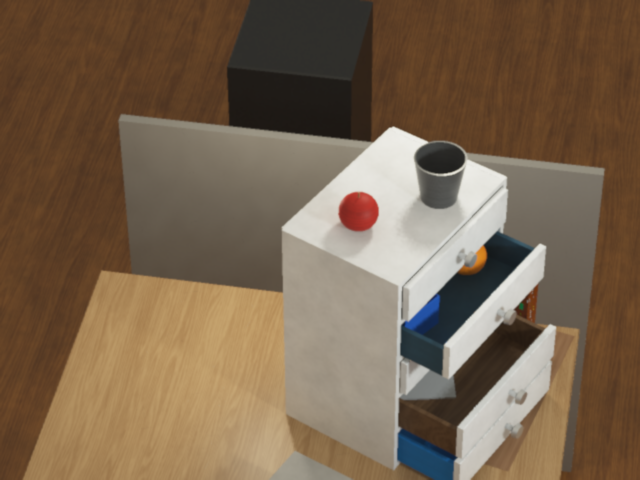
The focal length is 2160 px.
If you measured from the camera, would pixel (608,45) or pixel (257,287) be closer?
pixel (257,287)
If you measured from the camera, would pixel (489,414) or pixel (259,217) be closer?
pixel (489,414)
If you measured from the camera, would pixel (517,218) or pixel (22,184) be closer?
pixel (517,218)
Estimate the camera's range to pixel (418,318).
~356 cm
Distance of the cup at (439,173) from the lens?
~361 cm
